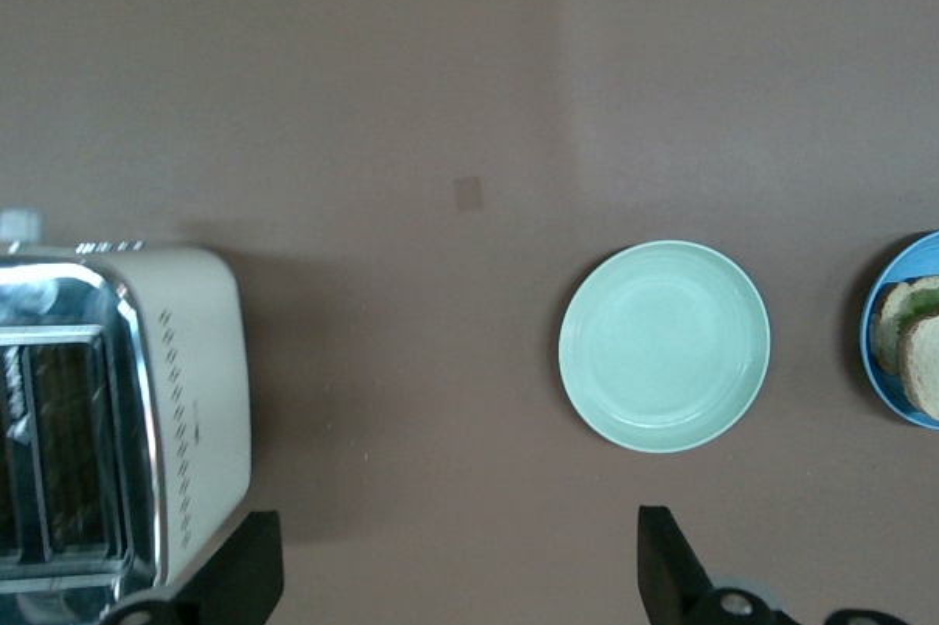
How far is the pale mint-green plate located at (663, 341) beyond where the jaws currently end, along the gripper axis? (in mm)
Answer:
402 millimetres
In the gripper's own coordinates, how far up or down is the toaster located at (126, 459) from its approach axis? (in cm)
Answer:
down 6.0 centimetres
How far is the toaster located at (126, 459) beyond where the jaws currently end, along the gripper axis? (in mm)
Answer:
205 millimetres
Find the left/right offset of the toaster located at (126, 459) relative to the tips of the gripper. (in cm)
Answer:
left 22.6 centimetres
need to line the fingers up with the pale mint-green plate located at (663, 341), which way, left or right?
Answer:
right
